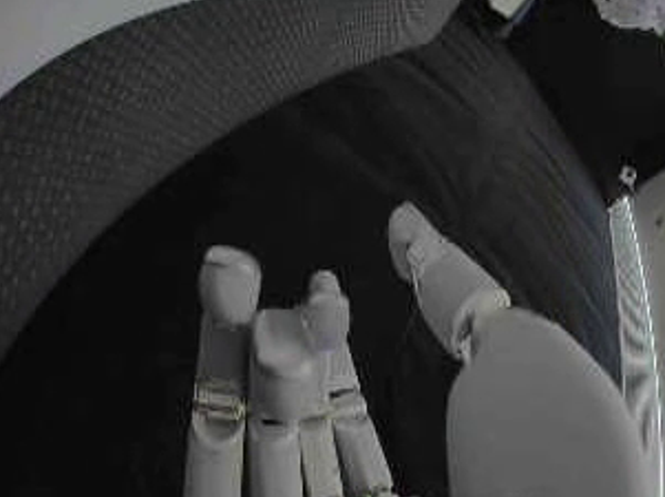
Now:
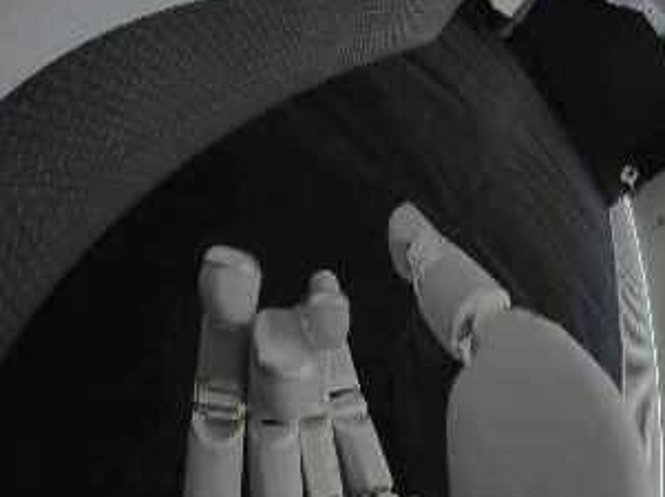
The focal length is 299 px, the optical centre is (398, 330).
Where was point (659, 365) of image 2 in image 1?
[659, 369]
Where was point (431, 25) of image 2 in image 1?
[430, 25]
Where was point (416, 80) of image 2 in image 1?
[415, 81]
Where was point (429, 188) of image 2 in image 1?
[429, 189]
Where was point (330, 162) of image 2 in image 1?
[329, 162]
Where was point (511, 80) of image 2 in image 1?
[510, 81]
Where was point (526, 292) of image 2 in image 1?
[526, 292]
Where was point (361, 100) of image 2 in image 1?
[360, 100]
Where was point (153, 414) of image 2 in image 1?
[152, 414]
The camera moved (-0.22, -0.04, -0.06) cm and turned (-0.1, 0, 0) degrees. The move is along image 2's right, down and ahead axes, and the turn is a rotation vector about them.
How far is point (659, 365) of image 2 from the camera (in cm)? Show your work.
Same point in image 1: (659, 369)
Lens distortion: too large to triangulate
Depth ≈ 138.7 cm
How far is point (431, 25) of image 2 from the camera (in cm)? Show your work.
Same point in image 1: (430, 25)
Lens distortion: too large to triangulate
Depth ≈ 50.7 cm
